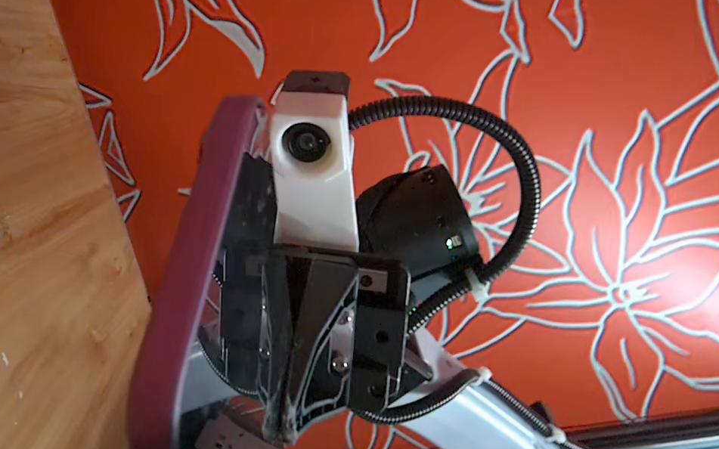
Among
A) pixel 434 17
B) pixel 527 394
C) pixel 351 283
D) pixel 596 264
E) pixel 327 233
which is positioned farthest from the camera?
pixel 527 394

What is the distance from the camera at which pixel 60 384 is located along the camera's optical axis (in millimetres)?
443

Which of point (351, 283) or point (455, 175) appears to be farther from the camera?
point (455, 175)

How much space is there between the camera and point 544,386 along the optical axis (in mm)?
862

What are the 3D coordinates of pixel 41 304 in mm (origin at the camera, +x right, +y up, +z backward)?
(-302, -73, -435)

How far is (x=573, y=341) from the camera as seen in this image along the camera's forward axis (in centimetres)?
84.3

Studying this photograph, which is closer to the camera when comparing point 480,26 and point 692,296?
point 480,26

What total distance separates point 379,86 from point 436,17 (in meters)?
0.11

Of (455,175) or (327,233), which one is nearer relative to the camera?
(327,233)

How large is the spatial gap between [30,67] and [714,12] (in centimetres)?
81.0

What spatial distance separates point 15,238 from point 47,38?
0.26 m

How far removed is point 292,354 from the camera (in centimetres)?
19.3

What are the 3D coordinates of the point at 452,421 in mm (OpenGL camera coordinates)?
(61, -134, -413)

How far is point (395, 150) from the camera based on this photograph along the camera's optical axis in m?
0.74

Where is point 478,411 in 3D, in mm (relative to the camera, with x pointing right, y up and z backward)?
(81, -127, -419)

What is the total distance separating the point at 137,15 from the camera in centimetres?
65.0

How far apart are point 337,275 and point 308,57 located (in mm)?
518

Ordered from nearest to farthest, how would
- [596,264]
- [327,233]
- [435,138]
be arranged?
[327,233] < [435,138] < [596,264]

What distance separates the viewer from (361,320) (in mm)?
258

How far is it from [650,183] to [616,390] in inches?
11.39

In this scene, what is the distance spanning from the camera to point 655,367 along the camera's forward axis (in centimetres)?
86.3

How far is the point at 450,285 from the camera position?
1.115 feet

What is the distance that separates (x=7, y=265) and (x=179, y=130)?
352mm
